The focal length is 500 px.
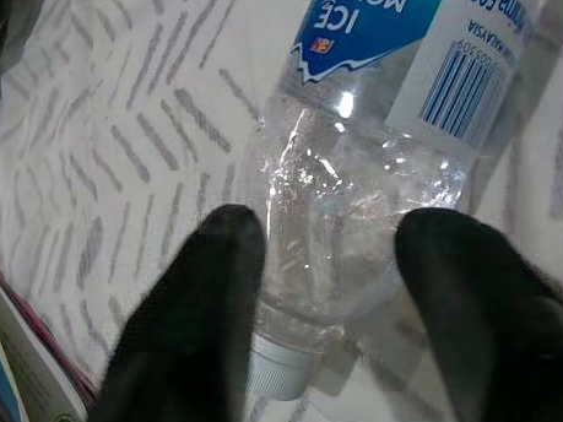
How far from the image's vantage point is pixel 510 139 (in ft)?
0.451

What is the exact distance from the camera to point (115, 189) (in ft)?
0.737

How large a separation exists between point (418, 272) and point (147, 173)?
14.6 cm

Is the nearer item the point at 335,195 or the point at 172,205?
the point at 335,195

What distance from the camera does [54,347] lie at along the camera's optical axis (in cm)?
23.3

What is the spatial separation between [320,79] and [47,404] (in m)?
0.183

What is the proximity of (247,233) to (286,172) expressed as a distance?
3.6cm

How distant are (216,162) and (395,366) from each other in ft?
0.328

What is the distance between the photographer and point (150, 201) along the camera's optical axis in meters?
0.212

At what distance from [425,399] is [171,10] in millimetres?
188

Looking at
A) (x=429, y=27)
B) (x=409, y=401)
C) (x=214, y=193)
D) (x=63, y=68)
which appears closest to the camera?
(x=429, y=27)

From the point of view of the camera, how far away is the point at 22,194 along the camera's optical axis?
26.3 cm

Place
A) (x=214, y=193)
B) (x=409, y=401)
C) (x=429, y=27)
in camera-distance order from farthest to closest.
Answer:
(x=214, y=193) > (x=409, y=401) > (x=429, y=27)

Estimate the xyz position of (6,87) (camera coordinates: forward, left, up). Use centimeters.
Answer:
(28.7, 15.7, 7.1)

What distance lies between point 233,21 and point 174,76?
0.117ft

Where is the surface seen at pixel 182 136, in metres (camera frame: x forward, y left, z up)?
(0.207, 0.041, 0.031)

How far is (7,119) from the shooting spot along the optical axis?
28.2 cm

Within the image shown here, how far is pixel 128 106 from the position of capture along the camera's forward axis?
22.8 centimetres

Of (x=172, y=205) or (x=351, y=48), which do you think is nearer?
(x=351, y=48)

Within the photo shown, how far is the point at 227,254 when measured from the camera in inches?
3.27

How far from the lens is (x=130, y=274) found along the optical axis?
21.3cm

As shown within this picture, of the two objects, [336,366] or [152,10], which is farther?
[152,10]

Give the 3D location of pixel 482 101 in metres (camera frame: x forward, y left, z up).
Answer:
(0.114, -0.048, 0.026)
